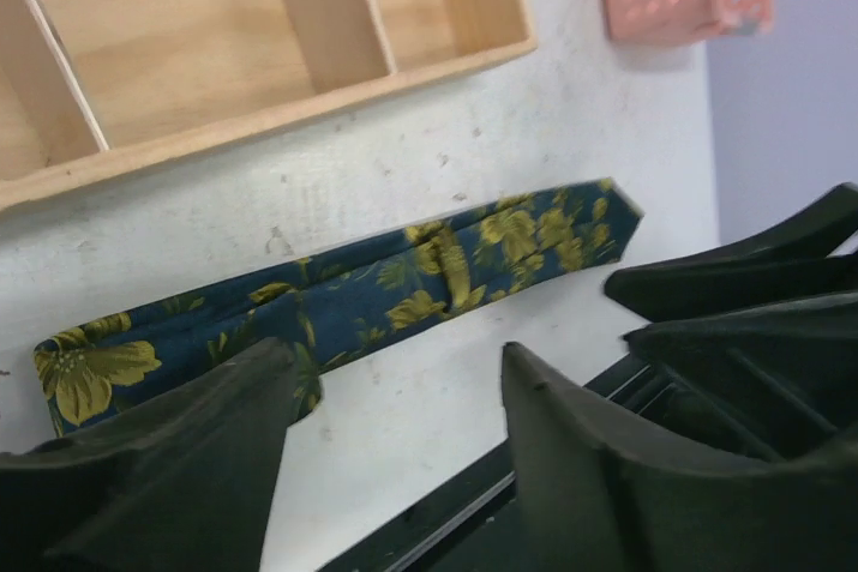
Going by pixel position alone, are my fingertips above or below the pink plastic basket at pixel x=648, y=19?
below
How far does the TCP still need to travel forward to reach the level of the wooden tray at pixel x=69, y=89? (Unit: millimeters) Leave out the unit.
34
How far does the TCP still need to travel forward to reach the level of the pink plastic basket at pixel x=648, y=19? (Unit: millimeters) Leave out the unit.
349
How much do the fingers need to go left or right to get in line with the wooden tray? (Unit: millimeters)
left by 78
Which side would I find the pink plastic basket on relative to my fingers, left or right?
right
